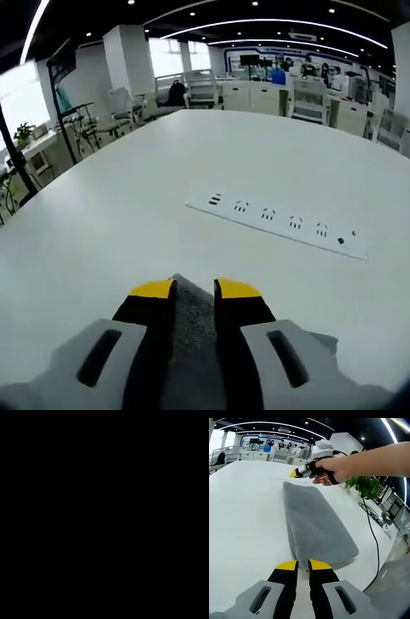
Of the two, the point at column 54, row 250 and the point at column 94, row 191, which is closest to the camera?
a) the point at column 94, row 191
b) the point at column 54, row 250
b
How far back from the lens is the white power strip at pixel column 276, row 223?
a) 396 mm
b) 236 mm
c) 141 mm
b
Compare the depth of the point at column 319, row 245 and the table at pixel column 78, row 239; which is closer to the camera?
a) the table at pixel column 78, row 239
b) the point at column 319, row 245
b
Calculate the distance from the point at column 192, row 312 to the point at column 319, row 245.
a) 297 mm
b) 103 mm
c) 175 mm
c
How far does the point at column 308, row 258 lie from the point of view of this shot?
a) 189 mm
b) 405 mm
a
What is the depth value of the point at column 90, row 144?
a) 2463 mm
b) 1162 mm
a
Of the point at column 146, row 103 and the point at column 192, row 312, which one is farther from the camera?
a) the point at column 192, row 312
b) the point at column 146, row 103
b
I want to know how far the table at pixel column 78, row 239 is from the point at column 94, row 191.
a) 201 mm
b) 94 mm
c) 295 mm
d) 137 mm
d
